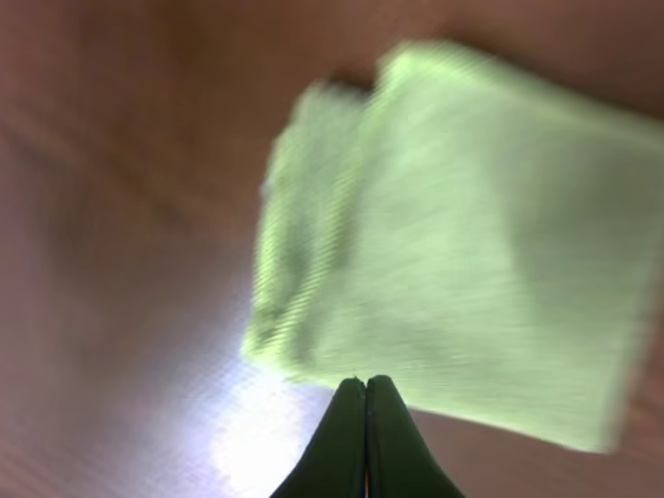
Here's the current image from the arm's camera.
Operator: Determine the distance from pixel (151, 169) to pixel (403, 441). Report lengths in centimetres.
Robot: About 20.2 cm, straight-line.
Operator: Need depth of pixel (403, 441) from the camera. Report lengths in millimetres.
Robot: Its depth is about 65 mm.
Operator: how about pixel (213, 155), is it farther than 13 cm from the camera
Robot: yep
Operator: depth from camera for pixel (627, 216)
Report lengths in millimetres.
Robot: 181 mm from the camera.
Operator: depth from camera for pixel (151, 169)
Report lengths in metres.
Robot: Looks like 0.227 m.
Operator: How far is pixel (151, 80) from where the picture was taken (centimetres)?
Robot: Close to 22.2 cm.
